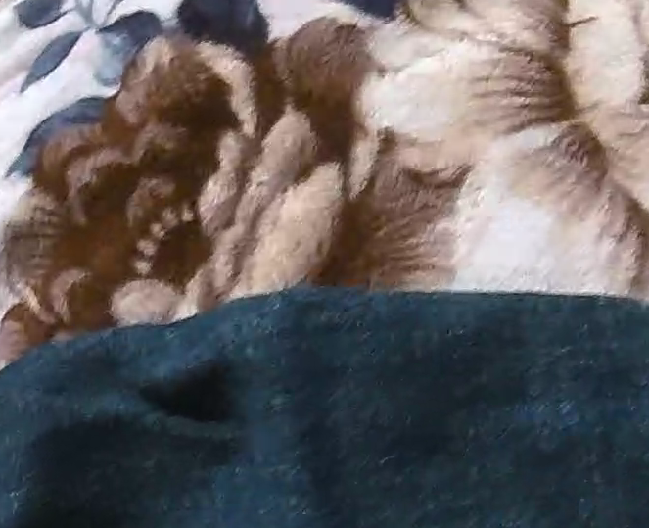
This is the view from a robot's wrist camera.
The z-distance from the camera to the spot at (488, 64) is 6.2in.
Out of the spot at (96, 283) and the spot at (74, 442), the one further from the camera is the spot at (96, 283).
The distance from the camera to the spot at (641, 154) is 5.6in.
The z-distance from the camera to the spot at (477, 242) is 5.7in.
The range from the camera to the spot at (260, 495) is 5.0in.
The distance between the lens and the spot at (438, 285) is 5.7in.
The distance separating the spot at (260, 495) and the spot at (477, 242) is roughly 3.1in.
